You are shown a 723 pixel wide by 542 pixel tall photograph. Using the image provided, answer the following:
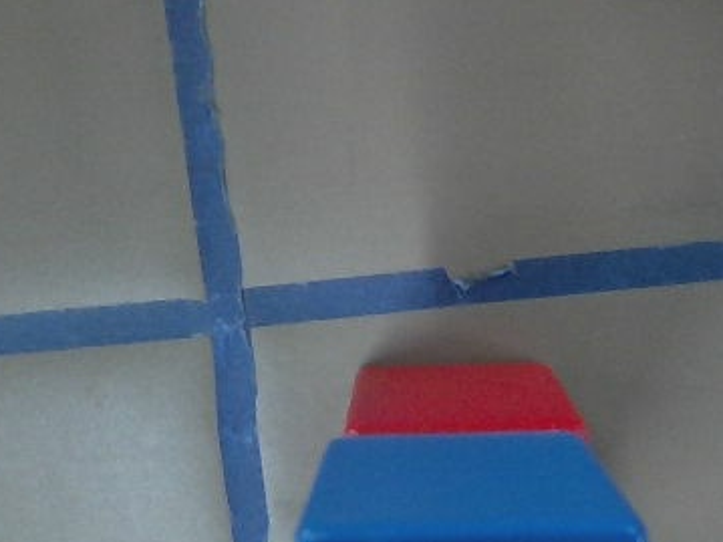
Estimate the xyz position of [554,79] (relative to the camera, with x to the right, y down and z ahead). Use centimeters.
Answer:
(4.5, -4.4, 21.8)

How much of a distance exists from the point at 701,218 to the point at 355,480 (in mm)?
115

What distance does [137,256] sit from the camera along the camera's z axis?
0.23m

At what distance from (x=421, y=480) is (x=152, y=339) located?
99 mm

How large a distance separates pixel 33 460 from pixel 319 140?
0.355ft

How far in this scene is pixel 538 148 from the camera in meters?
0.22

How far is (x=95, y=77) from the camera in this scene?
223 mm

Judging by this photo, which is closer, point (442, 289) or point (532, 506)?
point (532, 506)

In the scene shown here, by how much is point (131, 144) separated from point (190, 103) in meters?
0.02

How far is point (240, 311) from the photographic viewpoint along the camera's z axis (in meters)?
0.23

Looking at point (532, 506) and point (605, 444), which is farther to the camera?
point (605, 444)

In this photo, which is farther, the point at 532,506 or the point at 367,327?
the point at 367,327

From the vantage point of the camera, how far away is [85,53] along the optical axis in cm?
22.2

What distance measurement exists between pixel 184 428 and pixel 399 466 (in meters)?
0.09

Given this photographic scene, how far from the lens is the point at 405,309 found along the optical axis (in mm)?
228

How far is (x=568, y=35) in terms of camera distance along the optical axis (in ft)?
0.71

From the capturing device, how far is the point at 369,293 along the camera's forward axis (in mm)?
228

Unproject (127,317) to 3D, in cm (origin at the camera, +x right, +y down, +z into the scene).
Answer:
(-5.7, 1.1, 23.1)

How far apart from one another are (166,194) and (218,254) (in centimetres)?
1.9

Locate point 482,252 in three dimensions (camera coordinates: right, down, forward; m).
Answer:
(0.029, -0.004, 0.225)

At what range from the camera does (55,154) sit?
8.90 inches
